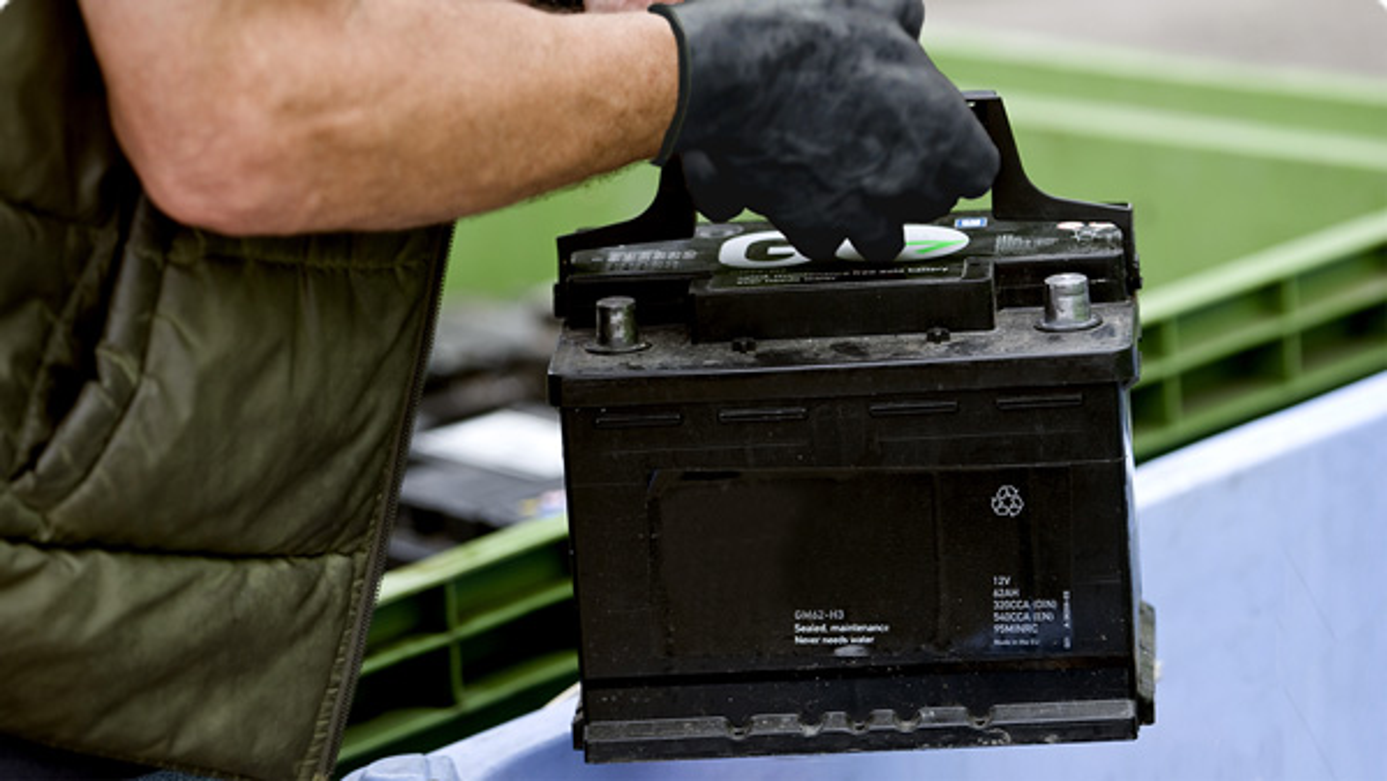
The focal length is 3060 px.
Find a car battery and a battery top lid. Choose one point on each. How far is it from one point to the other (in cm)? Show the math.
Car battery: at (856, 481), depth ≈ 124.5 cm
Battery top lid: at (847, 283), depth ≈ 124.8 cm
Difference in the image plane ≈ 8.1 cm
Depth difference = 124.8 - 124.5 = 0.3 cm
Distance = √(difference in the image plane² + depth difference²) = √(8.1² + 0.3²) = 8.1 cm
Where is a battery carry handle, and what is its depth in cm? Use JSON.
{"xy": [1004, 202], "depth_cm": 131.0}
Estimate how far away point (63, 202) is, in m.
1.098
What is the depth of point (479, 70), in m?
1.103
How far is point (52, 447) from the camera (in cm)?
110.6
